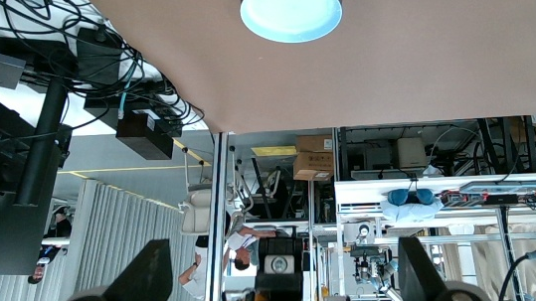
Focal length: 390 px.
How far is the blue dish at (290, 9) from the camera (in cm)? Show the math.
Real span ≈ 18.7 cm
Edge pixels: (240, 9), (342, 9)
Span in pixels = 342 − 240 = 102 px
Depth = focal length × real span / span in pixels = 390 × 18.7 / 102 = 71.5 cm
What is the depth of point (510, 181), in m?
2.16
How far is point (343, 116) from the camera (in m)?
1.23
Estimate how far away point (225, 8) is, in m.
0.71
